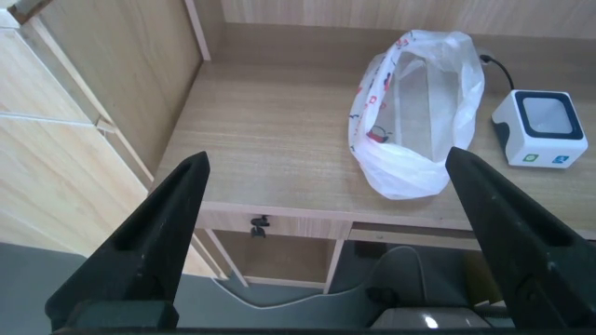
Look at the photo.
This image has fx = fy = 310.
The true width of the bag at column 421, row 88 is 7.5 inches.
